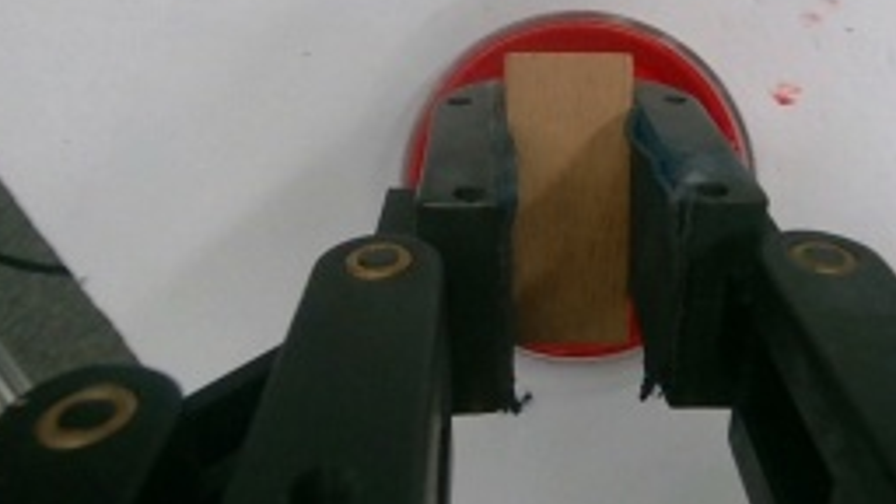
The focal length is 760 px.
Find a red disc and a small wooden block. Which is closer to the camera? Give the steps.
Red disc: at (575, 29), depth ≈ 17.0 cm
Small wooden block: at (568, 89), depth ≈ 9.7 cm
Comparison: 9.7 < 17.0
Closer to the camera: small wooden block
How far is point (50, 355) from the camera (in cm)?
97.1
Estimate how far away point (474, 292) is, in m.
0.081
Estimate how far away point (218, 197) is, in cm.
19.6
